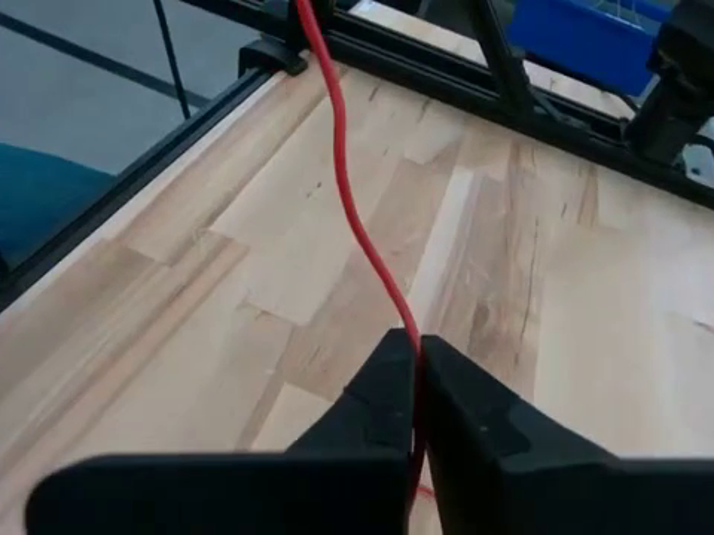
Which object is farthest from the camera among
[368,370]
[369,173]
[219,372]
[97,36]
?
[97,36]

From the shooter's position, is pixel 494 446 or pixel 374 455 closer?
pixel 374 455

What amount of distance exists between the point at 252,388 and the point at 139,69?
1.823 m

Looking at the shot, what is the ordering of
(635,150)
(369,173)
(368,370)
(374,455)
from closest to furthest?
(374,455), (368,370), (369,173), (635,150)

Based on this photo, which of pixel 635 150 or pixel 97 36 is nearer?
pixel 635 150

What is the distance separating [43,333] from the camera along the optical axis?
0.237 m

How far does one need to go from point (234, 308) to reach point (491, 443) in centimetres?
22.5

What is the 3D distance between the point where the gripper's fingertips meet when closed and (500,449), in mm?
50

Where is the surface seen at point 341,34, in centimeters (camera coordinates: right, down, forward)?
(-1.6, -23.6, 48.8)

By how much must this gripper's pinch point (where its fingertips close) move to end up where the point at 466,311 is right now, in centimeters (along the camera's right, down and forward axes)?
(5.6, 0.9, 19.5)

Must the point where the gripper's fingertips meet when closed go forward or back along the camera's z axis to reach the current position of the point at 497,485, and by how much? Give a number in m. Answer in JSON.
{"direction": "back", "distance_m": 0.051}

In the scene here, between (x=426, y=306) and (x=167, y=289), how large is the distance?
15.2 centimetres

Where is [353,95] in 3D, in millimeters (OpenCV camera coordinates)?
(-3, -159, 447)

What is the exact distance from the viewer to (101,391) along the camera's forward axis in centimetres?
22.5

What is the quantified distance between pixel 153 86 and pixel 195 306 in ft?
5.469

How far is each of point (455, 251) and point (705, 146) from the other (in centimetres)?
31.2

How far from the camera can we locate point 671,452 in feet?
0.876

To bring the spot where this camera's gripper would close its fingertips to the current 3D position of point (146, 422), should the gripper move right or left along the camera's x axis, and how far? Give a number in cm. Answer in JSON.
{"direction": "left", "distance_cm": 10.9}

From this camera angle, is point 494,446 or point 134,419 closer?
point 494,446

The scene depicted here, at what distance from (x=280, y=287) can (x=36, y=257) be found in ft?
0.433

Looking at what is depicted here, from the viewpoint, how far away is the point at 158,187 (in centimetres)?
31.8

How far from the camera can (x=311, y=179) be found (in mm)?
357

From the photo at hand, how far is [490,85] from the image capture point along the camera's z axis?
491 mm

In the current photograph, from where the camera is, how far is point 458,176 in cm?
39.9

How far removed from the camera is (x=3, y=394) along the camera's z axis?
0.215 meters

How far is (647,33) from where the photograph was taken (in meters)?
1.519

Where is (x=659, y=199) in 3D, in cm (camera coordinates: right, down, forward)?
(28.8, -6.5, 44.7)
